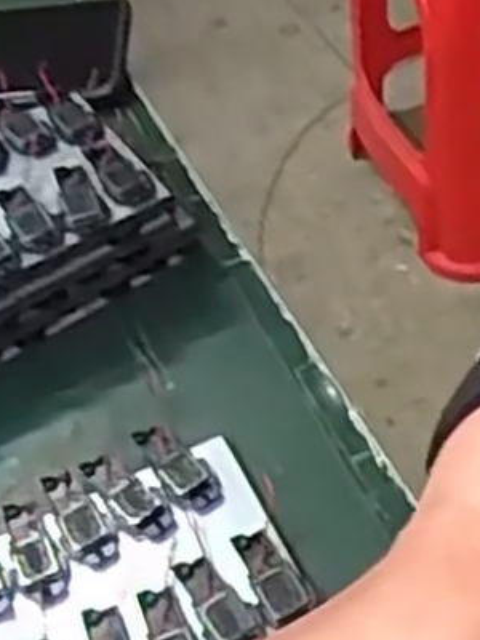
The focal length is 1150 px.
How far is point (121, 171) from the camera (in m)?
0.418
